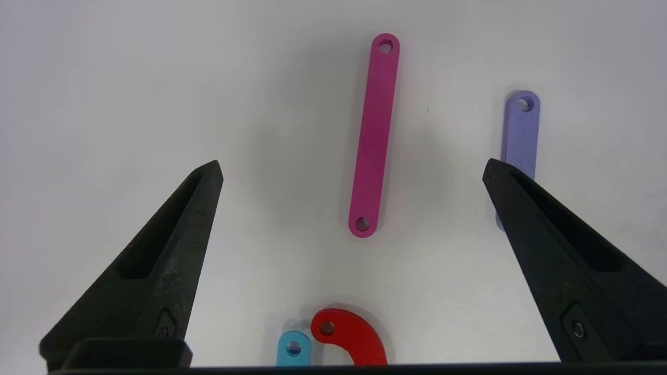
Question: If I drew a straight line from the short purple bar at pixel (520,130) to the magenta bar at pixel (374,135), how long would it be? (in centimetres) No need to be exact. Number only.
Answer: 9

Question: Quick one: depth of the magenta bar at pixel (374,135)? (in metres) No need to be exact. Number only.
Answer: 0.21

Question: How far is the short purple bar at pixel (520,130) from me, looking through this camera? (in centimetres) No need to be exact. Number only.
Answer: 20

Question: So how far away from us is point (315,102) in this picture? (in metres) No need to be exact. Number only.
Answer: 0.22

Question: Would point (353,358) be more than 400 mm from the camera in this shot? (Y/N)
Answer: N

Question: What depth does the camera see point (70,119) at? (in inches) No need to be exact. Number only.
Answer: 9

